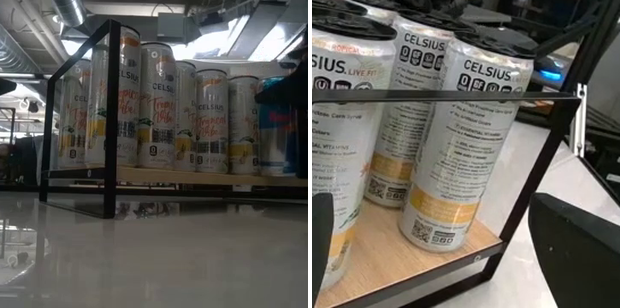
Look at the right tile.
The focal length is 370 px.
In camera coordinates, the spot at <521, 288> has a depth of 36 centimetres.
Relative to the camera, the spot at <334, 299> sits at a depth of 21 centimetres.
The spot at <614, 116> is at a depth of 118 centimetres.
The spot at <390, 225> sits 29 centimetres from the camera.
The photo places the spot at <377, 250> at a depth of 26 centimetres.
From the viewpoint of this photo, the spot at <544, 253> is 10 centimetres away.
